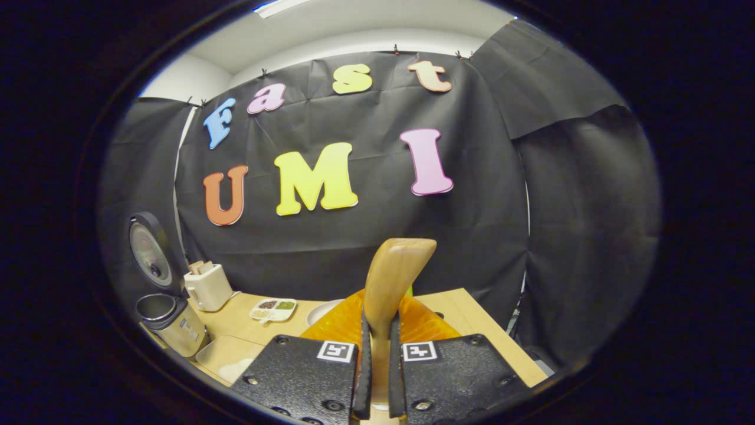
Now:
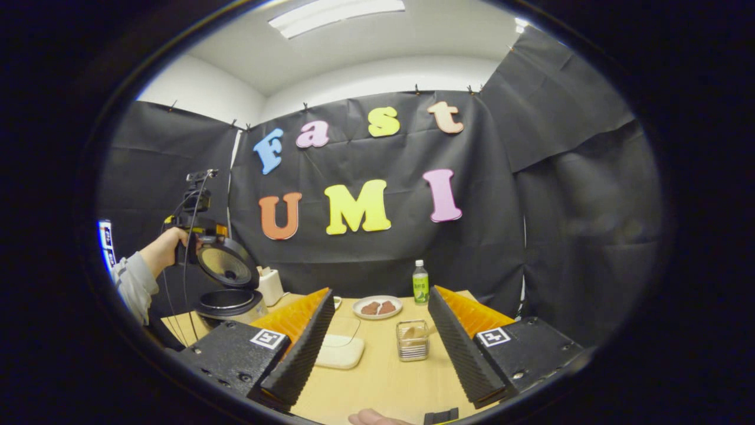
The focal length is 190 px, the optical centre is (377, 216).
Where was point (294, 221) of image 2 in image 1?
[239, 201]
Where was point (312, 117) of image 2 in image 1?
[270, 82]
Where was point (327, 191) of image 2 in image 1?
[277, 161]
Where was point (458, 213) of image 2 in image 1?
[447, 184]
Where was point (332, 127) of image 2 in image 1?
[290, 88]
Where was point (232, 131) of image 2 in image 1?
[186, 109]
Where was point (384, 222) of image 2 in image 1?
[349, 197]
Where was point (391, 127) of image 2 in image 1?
[362, 84]
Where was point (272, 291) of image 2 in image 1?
[212, 292]
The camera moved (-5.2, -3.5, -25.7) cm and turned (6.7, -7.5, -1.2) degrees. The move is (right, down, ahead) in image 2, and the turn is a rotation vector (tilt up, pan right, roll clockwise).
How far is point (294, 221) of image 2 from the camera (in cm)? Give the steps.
Same point in image 1: (239, 201)
Lens distortion: too large to triangulate
Depth by eye: about 105.6 cm
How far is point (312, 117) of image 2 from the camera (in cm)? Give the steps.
Same point in image 1: (270, 82)
Lens distortion: too large to triangulate
Depth by eye: about 114.1 cm
